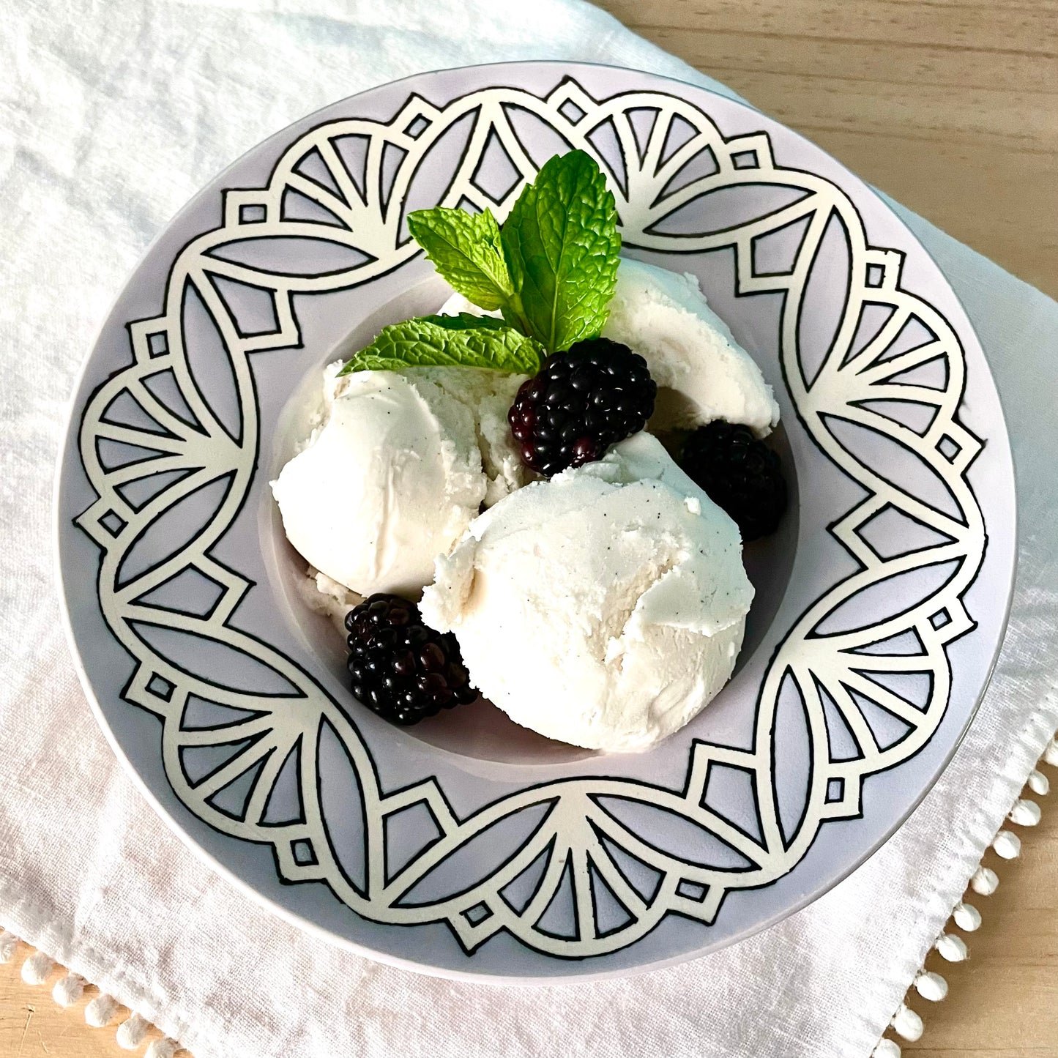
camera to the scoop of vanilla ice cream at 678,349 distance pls 34.5 cm
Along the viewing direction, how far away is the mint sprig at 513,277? 34.1 cm
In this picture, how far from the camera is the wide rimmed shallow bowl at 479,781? 32.7 cm
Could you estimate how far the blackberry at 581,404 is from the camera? 32.7 cm
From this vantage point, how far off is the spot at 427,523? 34.0 cm
